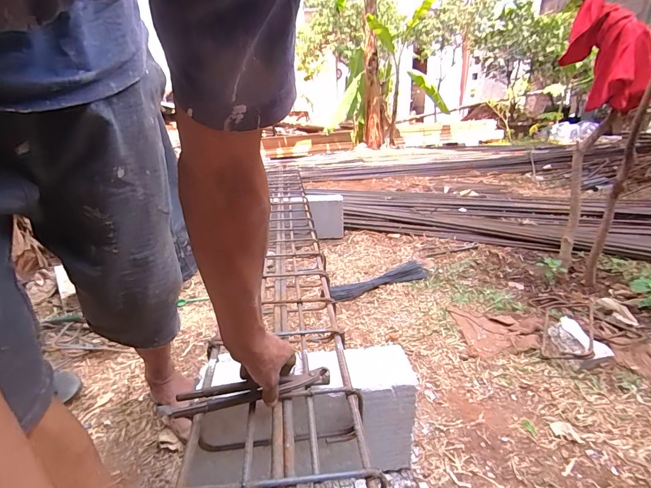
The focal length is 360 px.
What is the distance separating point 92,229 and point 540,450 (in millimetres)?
809

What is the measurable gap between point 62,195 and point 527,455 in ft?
2.716

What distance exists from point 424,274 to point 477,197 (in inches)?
42.84

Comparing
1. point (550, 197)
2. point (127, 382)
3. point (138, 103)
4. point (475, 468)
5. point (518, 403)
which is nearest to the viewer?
point (138, 103)

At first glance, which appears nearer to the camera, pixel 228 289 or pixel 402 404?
pixel 228 289

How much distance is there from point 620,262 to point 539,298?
38.1 centimetres

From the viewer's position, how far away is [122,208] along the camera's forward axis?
1.368 feet

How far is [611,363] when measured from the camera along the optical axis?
81.8 centimetres

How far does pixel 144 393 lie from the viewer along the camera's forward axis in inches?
32.38

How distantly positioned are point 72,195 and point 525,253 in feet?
4.932

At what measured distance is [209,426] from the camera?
0.548 meters

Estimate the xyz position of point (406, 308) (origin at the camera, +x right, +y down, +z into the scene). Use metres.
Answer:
(0.260, 0.206, 1.132)

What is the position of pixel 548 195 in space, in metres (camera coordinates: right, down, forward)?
(1.381, -0.297, 2.185)

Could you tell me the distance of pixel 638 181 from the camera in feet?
7.137

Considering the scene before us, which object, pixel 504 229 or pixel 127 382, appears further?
pixel 504 229

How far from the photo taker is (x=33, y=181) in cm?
38.4

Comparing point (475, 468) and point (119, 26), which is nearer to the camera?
point (119, 26)

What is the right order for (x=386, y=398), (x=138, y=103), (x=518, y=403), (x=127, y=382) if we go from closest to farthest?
(x=138, y=103)
(x=386, y=398)
(x=518, y=403)
(x=127, y=382)

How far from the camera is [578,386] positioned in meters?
0.775

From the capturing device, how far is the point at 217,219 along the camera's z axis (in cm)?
32.1

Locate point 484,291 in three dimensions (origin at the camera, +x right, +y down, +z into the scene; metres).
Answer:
(0.533, 0.160, 1.185)

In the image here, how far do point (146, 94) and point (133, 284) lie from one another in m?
0.233

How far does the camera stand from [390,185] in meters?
2.571
